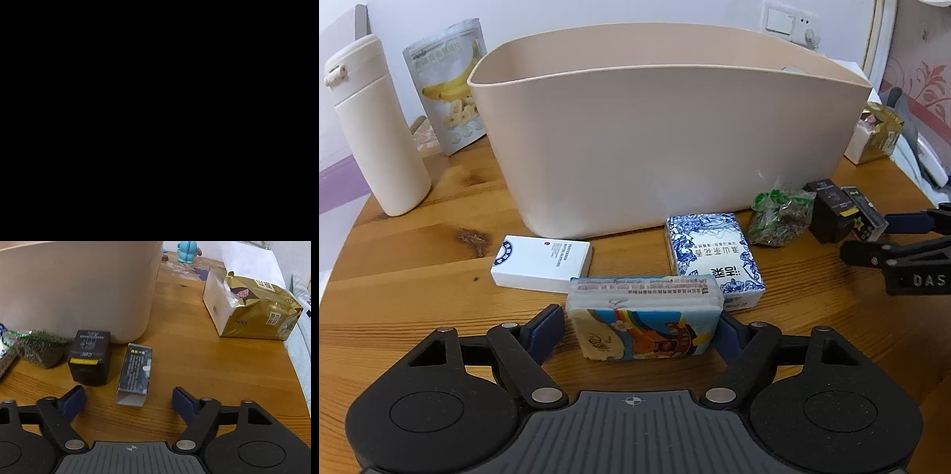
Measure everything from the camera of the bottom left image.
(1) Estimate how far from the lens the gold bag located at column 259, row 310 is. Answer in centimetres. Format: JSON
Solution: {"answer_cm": 18.9}
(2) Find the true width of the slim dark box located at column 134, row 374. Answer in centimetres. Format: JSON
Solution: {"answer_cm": 2.4}
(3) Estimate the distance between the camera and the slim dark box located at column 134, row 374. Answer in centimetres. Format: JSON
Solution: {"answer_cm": 15.4}
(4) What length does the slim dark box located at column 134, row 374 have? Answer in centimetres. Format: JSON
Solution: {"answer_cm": 5.6}
